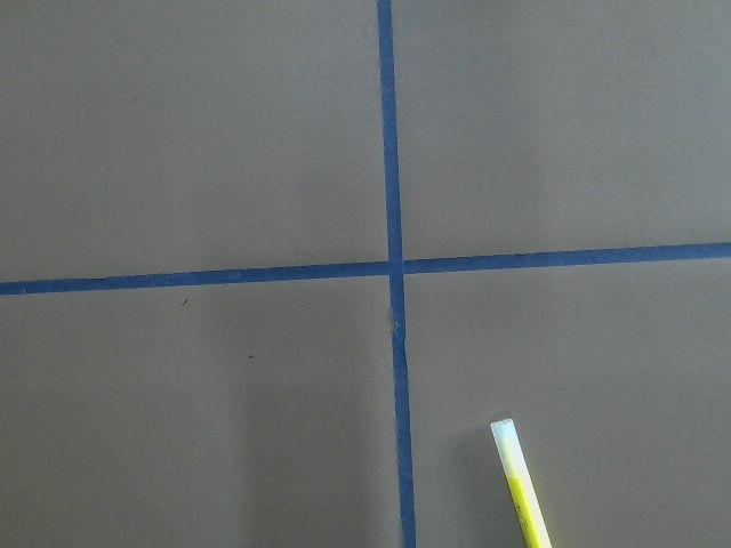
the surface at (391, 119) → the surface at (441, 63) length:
0.054 meters.
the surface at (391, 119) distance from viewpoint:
0.387 meters.
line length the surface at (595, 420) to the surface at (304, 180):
0.267 meters.
